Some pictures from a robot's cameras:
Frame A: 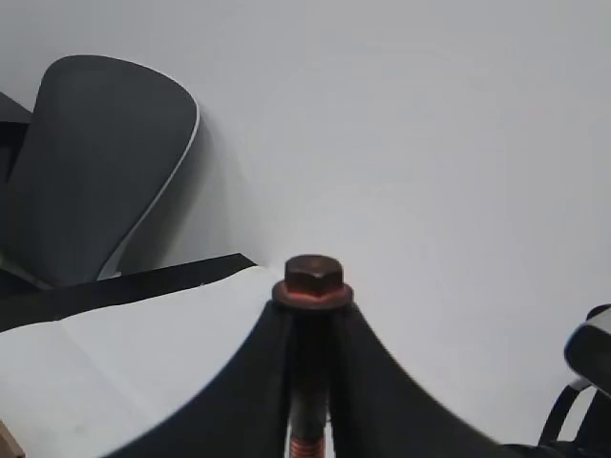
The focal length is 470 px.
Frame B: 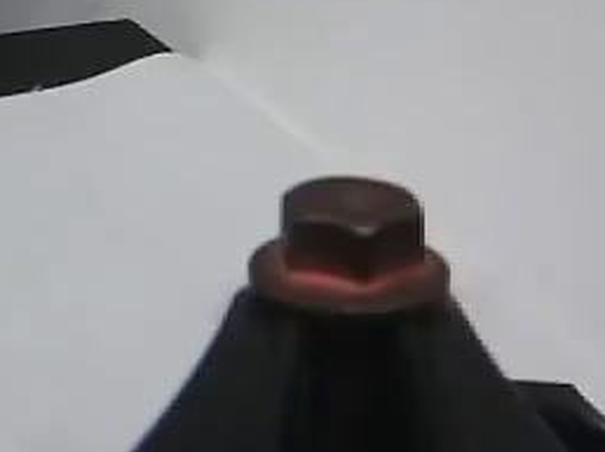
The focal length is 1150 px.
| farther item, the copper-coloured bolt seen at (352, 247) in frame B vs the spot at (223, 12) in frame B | The spot at (223, 12) in frame B. |
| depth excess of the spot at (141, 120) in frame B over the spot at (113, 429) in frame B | 22.9 cm. |
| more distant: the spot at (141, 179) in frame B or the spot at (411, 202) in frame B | The spot at (141, 179) in frame B. |
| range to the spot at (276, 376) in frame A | 8.1 cm. |
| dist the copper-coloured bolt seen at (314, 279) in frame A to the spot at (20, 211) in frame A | 114.6 cm. |
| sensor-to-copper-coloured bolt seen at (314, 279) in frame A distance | 10.3 cm. |
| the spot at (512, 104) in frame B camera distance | 72.5 cm. |
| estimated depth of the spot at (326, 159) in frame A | 78.2 cm. |
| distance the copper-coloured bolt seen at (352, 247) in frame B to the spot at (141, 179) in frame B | 59.0 cm. |
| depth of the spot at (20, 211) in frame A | 105.6 cm. |
